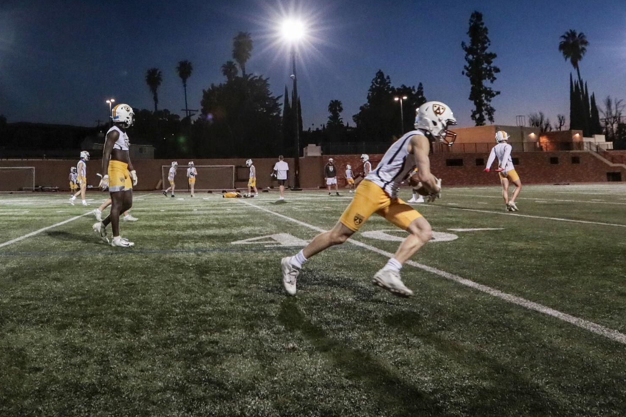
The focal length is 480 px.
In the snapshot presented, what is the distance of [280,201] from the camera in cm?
2125

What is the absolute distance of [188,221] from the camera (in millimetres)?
11715

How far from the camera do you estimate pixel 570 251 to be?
6647 millimetres

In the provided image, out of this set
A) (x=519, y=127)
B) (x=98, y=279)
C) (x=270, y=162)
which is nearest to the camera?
(x=98, y=279)

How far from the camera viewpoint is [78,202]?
2219cm

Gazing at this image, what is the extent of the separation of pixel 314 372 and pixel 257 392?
14.4 inches

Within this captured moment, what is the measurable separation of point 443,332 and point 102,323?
7.88ft

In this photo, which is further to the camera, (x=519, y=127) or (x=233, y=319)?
(x=519, y=127)

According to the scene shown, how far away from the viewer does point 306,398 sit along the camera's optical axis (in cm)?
227

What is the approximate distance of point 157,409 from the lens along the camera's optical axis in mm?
2150

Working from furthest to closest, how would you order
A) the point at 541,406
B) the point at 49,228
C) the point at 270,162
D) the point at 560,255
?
the point at 270,162 → the point at 49,228 → the point at 560,255 → the point at 541,406

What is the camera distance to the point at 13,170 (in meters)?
40.1

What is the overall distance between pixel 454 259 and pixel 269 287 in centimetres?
257

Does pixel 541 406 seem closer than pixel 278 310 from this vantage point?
Yes

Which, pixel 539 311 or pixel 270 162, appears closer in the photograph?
pixel 539 311

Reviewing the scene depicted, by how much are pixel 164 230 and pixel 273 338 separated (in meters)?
7.11

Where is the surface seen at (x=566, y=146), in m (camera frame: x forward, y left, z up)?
(59.93, -30.41, 7.46)

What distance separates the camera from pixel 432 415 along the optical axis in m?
2.13

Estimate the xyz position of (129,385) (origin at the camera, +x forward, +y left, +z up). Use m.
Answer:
(2.40, 0.93, -0.90)

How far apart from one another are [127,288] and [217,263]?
148 centimetres

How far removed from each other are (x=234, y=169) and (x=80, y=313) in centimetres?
3981

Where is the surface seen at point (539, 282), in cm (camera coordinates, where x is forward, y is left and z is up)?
(479, -217, -71)

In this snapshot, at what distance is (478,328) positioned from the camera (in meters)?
3.32
